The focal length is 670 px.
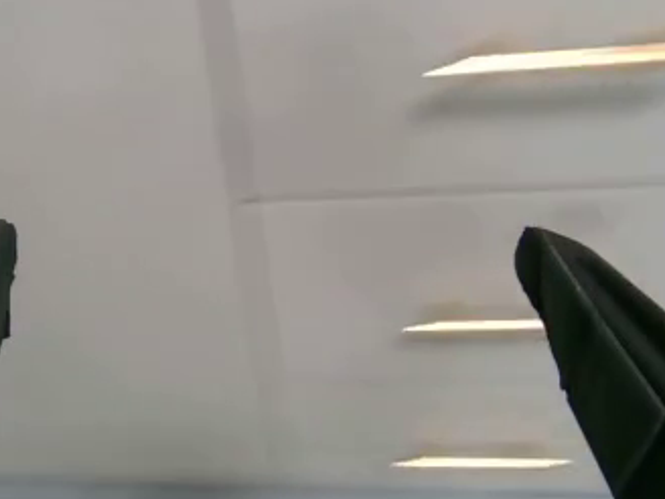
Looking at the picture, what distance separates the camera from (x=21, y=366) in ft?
2.088

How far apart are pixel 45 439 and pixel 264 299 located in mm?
365

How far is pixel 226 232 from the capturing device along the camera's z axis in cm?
52.2

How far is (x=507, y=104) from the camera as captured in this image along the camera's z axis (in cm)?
46.2

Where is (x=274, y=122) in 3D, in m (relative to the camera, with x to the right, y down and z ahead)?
(-0.041, -0.087, 0.458)

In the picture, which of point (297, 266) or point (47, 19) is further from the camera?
point (297, 266)

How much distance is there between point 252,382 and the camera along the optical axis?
2.168ft

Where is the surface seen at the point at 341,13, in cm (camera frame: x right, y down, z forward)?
(0.4, -14.2, 41.1)

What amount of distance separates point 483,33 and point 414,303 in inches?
9.48

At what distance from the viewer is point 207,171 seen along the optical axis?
48.1 centimetres

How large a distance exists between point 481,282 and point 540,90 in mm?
175

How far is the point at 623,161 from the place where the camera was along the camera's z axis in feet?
1.640

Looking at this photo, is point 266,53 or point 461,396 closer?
point 266,53

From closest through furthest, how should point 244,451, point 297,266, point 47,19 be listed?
point 47,19, point 297,266, point 244,451

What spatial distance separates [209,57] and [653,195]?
33.3 cm

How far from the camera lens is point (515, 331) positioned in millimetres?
599

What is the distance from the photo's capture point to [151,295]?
0.569m

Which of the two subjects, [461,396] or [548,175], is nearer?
[548,175]

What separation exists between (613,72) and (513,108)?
2.33 inches

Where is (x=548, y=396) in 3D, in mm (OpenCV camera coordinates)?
(205, 143, 687)

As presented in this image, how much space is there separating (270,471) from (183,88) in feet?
1.671

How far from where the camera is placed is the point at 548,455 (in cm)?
76.2

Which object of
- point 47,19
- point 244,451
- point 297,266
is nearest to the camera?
point 47,19
